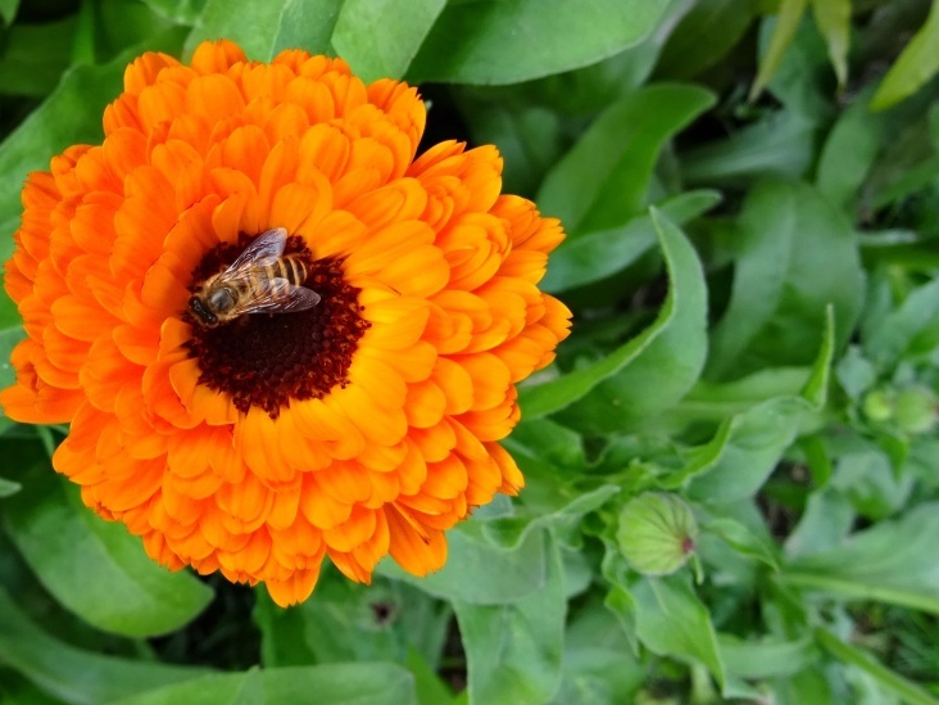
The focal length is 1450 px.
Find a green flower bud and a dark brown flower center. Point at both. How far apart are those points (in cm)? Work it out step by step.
Green flower bud: pixel (657, 533), depth ≈ 16.5 cm
Dark brown flower center: pixel (279, 339), depth ≈ 16.4 cm
Gap in the image plane ≈ 4.9 cm
Depth gap = 16.5 − 16.4 = 0.1 cm
Total distance = √(gap in the image plane² + depth gap²) = √(4.9² + 0.1²) = 4.9 cm
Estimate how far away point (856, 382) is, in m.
0.205
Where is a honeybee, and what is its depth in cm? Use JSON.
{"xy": [255, 284], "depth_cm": 15.2}
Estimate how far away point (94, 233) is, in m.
0.134
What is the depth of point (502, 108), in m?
0.217
